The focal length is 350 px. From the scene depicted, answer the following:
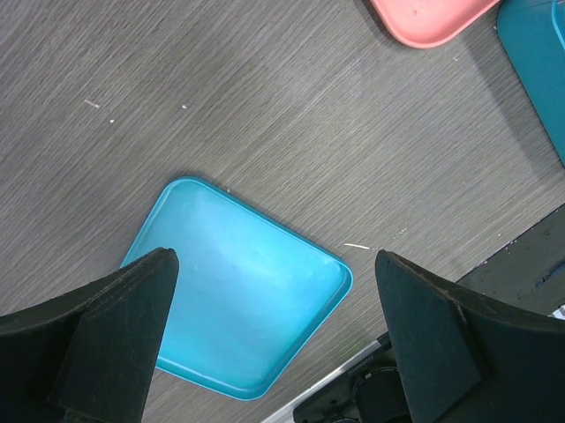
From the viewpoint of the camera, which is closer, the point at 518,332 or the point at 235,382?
the point at 518,332

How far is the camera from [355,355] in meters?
0.359

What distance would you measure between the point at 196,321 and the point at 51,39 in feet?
0.828

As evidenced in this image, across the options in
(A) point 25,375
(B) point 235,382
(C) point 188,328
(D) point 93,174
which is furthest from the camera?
(B) point 235,382

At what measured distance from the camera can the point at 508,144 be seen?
0.289 meters

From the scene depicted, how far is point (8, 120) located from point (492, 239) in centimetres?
41.4

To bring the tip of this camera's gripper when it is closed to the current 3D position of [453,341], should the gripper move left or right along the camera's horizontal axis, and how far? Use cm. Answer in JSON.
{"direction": "right", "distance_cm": 4.5}

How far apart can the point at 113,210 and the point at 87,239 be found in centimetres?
3.6

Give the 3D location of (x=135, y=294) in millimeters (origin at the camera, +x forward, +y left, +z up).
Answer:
(107, 46, -25)

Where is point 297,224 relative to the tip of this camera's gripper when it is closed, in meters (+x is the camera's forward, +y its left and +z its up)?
(0.151, -0.015, 0.009)

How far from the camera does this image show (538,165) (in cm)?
29.8

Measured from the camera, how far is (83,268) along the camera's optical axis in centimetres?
30.0

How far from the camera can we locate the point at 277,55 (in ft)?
0.823

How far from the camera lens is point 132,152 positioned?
0.267 m

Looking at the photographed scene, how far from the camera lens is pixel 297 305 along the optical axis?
0.330 metres

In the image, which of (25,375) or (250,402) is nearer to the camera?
(25,375)

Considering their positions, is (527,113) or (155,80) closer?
(155,80)

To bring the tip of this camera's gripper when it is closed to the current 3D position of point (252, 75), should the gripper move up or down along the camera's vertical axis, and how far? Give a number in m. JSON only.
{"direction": "up", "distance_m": 0.120}

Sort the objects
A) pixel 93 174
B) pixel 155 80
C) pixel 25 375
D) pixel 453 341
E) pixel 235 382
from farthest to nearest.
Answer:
1. pixel 235 382
2. pixel 93 174
3. pixel 155 80
4. pixel 453 341
5. pixel 25 375

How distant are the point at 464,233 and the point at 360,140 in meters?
0.136

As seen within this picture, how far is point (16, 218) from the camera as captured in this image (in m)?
0.279

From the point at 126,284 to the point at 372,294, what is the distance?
273mm

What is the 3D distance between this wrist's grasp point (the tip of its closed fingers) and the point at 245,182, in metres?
0.144

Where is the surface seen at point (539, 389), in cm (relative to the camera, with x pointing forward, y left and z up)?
(5.9, -4.4, -3.0)

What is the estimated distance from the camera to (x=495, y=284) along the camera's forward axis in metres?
0.337

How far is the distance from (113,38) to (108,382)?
0.234m

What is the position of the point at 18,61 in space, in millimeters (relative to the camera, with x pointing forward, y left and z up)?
(239, 184, 106)
